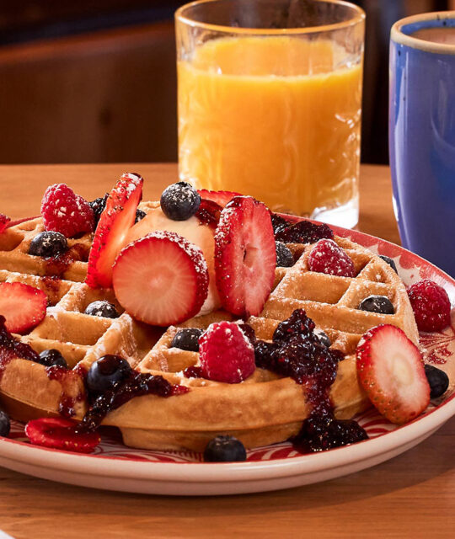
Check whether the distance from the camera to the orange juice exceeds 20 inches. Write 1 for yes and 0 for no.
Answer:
1
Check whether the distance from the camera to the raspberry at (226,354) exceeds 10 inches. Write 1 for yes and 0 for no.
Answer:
1
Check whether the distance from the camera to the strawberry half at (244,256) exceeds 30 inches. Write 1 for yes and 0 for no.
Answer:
0
